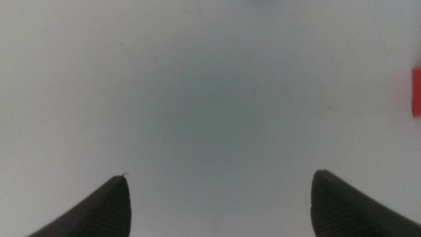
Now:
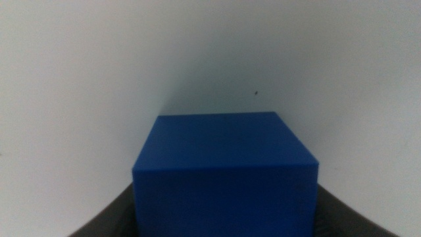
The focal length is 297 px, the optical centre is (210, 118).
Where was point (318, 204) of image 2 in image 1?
on the gripper
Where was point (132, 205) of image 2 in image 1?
on the gripper
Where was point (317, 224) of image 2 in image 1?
on the gripper
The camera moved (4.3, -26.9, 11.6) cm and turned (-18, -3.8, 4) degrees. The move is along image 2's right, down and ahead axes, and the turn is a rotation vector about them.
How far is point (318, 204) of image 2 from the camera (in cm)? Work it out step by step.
Same point in image 1: it moves with the camera, so can't triangulate
Depth by eye ≈ 8.9 cm
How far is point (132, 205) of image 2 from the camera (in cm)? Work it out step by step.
Same point in image 1: it moves with the camera, so can't triangulate
Depth by eye ≈ 9.2 cm
